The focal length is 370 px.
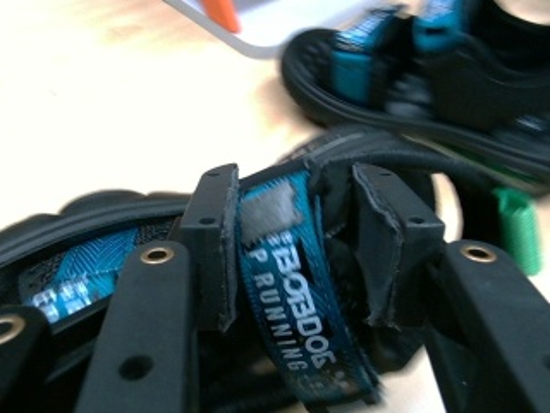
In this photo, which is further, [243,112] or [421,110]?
[243,112]

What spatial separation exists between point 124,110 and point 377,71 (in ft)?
0.552

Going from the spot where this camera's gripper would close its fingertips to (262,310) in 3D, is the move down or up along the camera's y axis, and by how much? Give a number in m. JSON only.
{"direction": "down", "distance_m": 0.031}

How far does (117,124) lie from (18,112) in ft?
0.238

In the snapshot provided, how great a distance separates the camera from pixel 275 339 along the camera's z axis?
0.097 metres

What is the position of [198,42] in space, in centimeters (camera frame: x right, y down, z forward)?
(-6.3, -13.6, 30.8)

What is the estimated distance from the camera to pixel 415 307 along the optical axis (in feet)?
0.276

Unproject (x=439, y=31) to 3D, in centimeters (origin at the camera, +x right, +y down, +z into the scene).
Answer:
(7.8, -8.3, 17.6)

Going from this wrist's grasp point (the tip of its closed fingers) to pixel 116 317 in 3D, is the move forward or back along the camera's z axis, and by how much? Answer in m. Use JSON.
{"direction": "back", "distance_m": 0.049}

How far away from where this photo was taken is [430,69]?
7.46 inches

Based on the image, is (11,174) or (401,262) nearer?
(401,262)

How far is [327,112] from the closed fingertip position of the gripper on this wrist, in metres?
0.131

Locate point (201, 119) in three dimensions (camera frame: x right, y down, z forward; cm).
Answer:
(-4.9, -5.9, 25.2)

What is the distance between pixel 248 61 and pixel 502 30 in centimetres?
17.2

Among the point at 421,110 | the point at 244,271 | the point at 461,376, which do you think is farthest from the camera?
the point at 421,110

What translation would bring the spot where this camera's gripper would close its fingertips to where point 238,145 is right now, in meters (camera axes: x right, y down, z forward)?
(-0.027, -0.034, 0.131)

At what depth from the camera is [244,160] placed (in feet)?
0.760

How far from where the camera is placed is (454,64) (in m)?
0.182

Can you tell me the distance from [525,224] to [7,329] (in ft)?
0.411

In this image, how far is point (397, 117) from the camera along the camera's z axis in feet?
0.716

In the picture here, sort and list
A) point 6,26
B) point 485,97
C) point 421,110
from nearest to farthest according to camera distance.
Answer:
1. point 485,97
2. point 421,110
3. point 6,26

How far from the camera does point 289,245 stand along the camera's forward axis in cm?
9.4

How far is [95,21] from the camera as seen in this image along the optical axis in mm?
323

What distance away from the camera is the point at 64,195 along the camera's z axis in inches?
8.38

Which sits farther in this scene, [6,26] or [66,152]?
[6,26]

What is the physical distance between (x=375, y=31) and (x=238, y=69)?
0.379 ft

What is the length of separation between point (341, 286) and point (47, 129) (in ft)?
0.766
